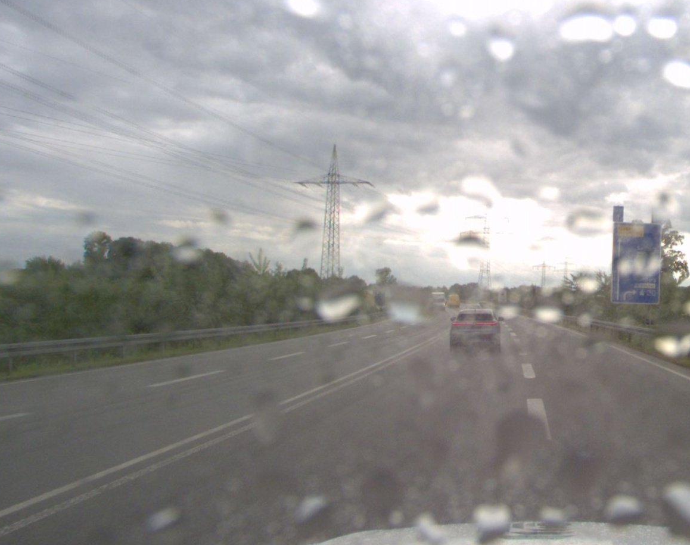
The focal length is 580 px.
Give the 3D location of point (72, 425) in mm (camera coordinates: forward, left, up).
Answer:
(9284, 3508, -2099)

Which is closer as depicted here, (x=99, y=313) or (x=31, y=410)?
(x=31, y=410)

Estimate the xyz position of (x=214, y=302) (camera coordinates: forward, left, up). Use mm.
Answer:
(34780, 6422, -1679)

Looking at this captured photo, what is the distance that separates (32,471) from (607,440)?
19.1 feet

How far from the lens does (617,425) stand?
6.55 metres

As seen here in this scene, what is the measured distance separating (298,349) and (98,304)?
8448mm

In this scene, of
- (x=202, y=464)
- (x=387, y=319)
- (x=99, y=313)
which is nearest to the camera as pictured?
(x=202, y=464)

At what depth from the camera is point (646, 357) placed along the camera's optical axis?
1501 cm

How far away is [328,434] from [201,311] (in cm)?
2979

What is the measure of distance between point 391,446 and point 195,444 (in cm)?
228

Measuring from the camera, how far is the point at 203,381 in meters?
13.8

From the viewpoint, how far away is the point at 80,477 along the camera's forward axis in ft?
20.1

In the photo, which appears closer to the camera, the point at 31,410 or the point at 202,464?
the point at 202,464

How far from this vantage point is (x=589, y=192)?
30.7 metres

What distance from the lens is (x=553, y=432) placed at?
21.2ft

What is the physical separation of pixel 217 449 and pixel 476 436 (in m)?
2.87

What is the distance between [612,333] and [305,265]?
29490 mm

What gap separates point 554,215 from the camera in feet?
103

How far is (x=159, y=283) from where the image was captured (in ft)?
123

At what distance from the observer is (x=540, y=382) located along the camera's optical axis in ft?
35.9

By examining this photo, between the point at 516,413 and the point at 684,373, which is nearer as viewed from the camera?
the point at 516,413

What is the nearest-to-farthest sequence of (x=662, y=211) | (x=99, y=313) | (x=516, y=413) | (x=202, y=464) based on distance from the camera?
(x=202, y=464)
(x=516, y=413)
(x=99, y=313)
(x=662, y=211)

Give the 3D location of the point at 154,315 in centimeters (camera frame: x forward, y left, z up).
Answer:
(3253, 870, -219)
